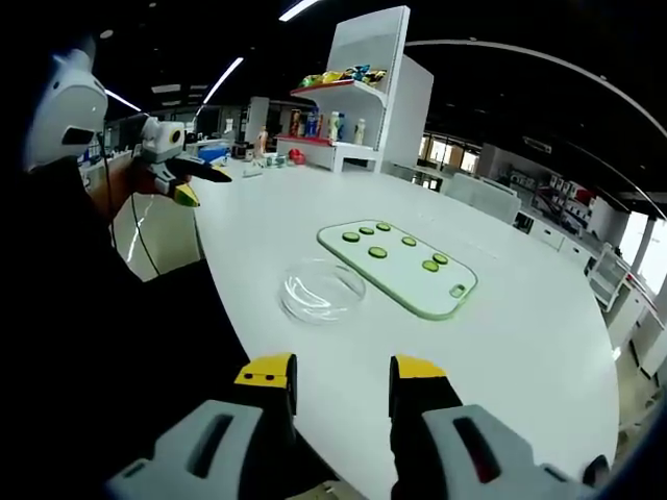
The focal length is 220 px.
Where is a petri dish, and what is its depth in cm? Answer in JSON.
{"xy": [323, 291], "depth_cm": 28.9}
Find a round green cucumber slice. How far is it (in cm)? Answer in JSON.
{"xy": [376, 252], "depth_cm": 38.0}
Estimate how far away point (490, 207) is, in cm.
101.9
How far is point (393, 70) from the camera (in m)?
1.019
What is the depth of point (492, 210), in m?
1.012
